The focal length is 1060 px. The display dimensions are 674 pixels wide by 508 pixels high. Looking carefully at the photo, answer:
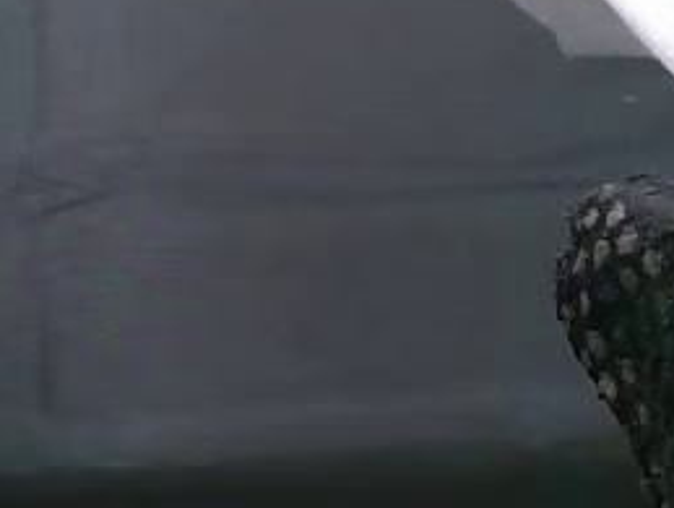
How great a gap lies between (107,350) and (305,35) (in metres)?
0.153

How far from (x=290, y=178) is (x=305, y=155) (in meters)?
0.012

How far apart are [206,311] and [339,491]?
0.048 m

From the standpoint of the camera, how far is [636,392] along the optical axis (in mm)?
93

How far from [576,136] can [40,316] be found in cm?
17.0

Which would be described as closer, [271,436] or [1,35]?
[271,436]

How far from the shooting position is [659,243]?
91mm

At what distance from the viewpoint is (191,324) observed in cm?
22.9

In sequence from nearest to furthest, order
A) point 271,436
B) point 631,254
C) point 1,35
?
1. point 631,254
2. point 271,436
3. point 1,35

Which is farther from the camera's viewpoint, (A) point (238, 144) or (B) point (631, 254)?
(A) point (238, 144)

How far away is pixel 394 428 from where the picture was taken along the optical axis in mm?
221

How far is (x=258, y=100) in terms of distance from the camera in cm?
30.3

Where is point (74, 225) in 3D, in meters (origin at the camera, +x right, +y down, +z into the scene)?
(-0.063, -0.007, 0.246)

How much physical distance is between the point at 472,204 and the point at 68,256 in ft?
0.353

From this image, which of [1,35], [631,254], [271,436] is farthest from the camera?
[1,35]

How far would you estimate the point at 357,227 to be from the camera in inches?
10.50

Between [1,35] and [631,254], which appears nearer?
[631,254]

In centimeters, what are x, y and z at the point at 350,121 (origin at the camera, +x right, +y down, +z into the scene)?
(0.3, -3.8, 30.4)

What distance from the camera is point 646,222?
0.305 feet

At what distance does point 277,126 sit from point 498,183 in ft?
0.202

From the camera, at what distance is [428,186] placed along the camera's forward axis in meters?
0.286

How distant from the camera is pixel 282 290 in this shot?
0.244 metres

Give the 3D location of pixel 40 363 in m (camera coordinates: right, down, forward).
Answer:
(-0.061, 0.023, 0.212)
